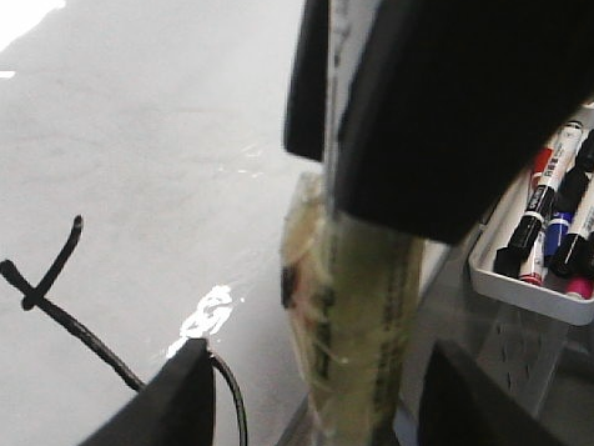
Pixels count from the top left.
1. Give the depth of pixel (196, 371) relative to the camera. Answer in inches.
4 inches, roughly.
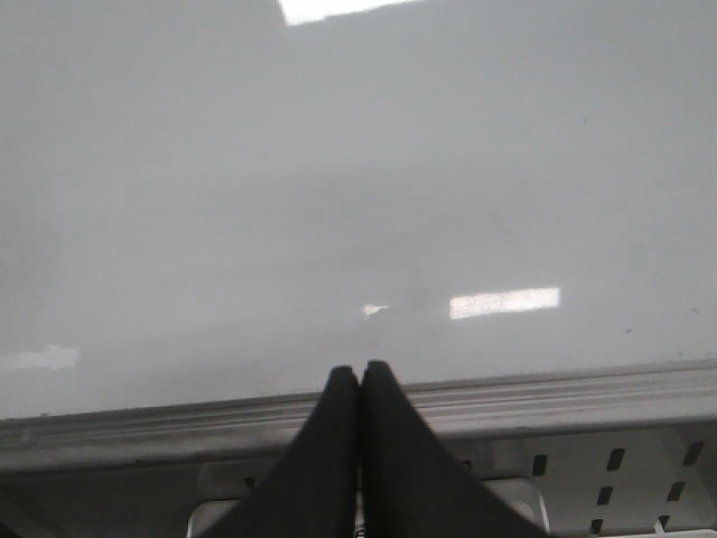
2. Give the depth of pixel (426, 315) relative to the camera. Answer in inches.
8 inches, roughly.
